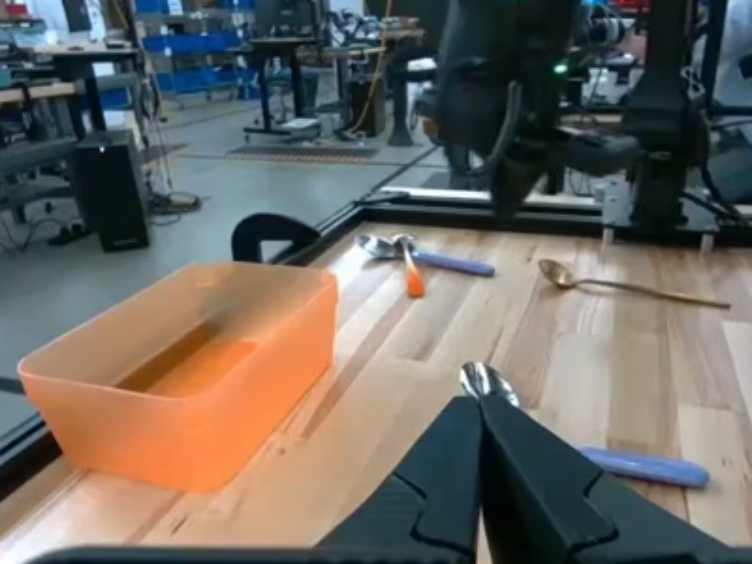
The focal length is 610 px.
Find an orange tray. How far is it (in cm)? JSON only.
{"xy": [141, 418], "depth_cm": 31.3}
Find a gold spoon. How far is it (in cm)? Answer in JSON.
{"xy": [555, 269], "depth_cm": 60.1}
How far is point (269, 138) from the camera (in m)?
5.536
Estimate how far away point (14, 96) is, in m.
3.156
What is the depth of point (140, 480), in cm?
34.4
